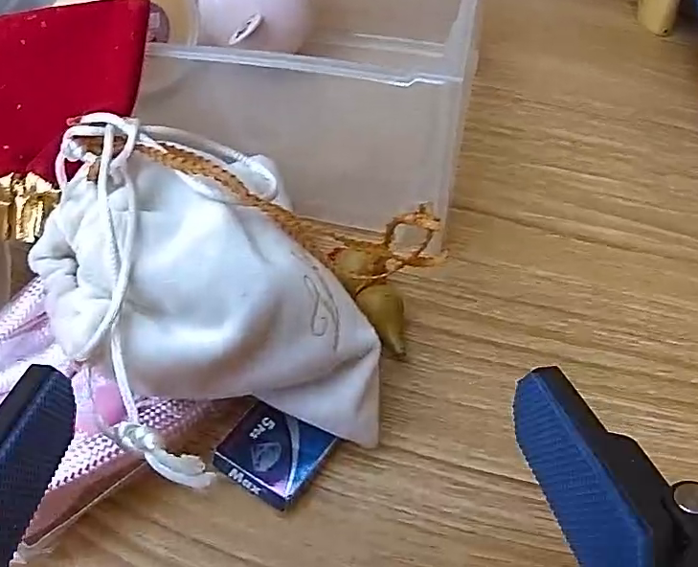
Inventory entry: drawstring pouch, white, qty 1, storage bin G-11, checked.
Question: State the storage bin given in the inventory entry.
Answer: G-11

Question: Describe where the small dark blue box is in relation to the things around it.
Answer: It lies on the wooden surface, partly under the lower edge of the white pouch.

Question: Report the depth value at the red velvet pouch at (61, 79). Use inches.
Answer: 6.8 inches

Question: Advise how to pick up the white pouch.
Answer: Grip the soft fabric body firmly and lift slowly, keeping the loose cords from snagging on nearby items.

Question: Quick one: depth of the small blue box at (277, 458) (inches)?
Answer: 6.4 inches

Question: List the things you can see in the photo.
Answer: There is a white drawstring pouch, a small dark blue box, a red fabric item, a clear plastic bin, a braided orange-brown cord, a small gourd-shaped ornament and something pink and woven on a wooden surface.

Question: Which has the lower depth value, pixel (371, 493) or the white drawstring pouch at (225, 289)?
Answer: The white drawstring pouch at (225, 289)

